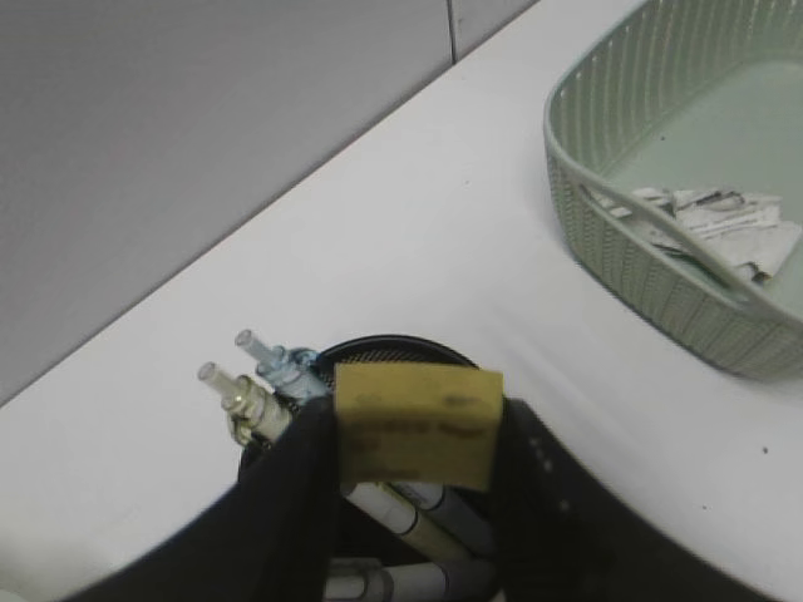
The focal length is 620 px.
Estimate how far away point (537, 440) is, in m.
0.098
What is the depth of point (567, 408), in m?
0.268
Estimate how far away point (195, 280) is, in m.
0.331
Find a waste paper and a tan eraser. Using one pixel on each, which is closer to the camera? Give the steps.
Waste paper: pixel (715, 220), depth ≈ 27.7 cm
Tan eraser: pixel (420, 401), depth ≈ 11.1 cm
Comparison: 11.1 < 27.7
Closer: tan eraser
